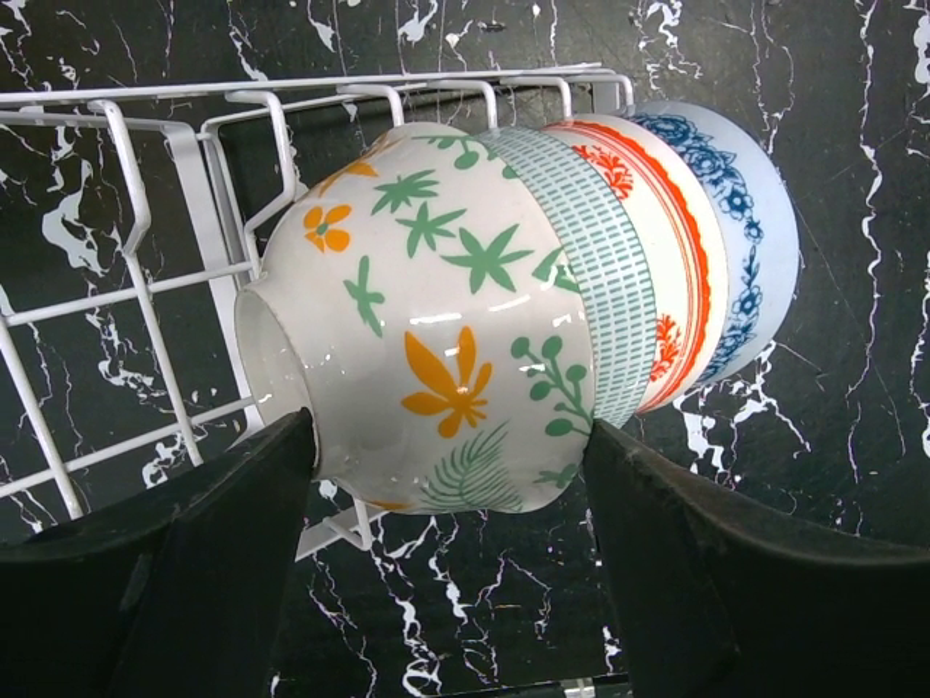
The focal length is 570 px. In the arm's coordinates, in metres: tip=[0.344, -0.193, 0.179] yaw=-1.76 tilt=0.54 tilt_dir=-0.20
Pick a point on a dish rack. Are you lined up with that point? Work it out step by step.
Dish rack: at (227, 246)
Spot straight below the gripper: (447, 425)
Offset right in the image ≈ -0.111 m
Offset up in the image ≈ 0.023 m
Image right, in the arm's axes = (cos(yaw), sin(yaw)) = (cos(-1.76), sin(-1.76)) = (-0.188, -0.982)
Image up, in the arm's axes = (-sin(yaw), cos(yaw)) = (0.982, -0.188)
Move = offset right × image right + offset up × image up = -0.111 × (-0.188, -0.982) + 0.023 × (0.982, -0.188) = (0.043, 0.105) m
Goal = tip + move = (0.344, -0.193) + (0.043, 0.105) = (0.387, -0.088) m
Distance to move = √(0.043² + 0.105²) = 0.113 m
Lined up (within 0.02 m)? 0.113 ≥ 0.02, so no
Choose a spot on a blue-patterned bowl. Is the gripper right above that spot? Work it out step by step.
Blue-patterned bowl: at (741, 181)
Spot straight below the gripper: (447, 425)
Offset right in the image ≈ 0.095 m
Offset up in the image ≈ 0.060 m
Image right, in the arm's axes = (cos(yaw), sin(yaw)) = (cos(-1.76), sin(-1.76)) = (-0.188, -0.982)
Image up, in the arm's axes = (-sin(yaw), cos(yaw)) = (0.982, -0.188)
Move = offset right × image right + offset up × image up = 0.095 × (-0.188, -0.982) + 0.060 × (0.982, -0.188) = (0.041, -0.105) m
Goal = tip + move = (0.344, -0.193) + (0.041, -0.105) = (0.385, -0.298) m
Distance to move = √(0.041² + (-0.105)²) = 0.113 m
Lined up (within 0.02 m)? 0.113 ≥ 0.02, so no
